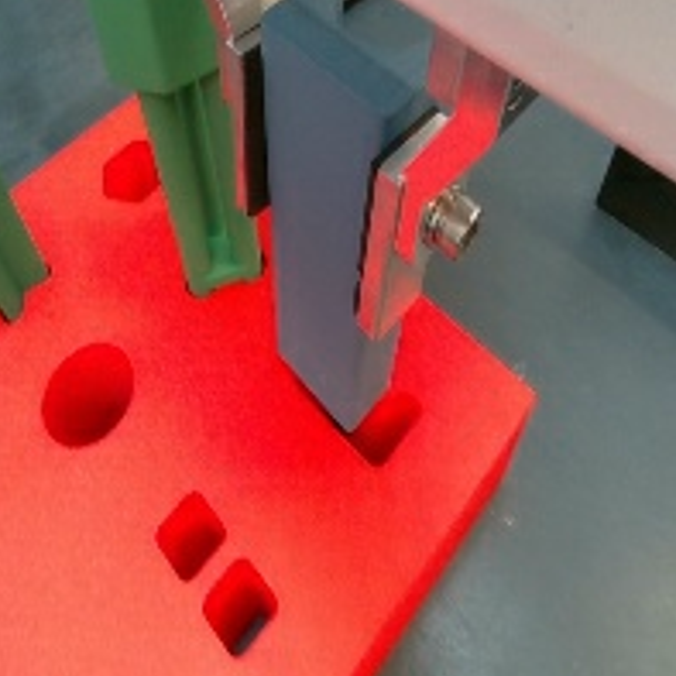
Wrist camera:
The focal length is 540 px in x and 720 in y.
The surface at [25, 365] appears at a camera distance of 8.0 in.
Of the surface at [478, 653] and the surface at [15, 591], the lower depth value goes to the surface at [15, 591].
From the viewpoint of this photo, the surface at [84, 317] is 8.4 in away.
In camera coordinates, the surface at [362, 561] has a depth of 6.7 in.
The range from the camera to the surface at [338, 591] is 6.5 in.
The estimated depth of the surface at [262, 598] from the camera is 7.4 in.
From the surface at [262, 598] to the surface at [15, 591] it is 3.2 in.
distance from the surface at [362, 561] to the surface at [478, 653] is roughly 2.6 in
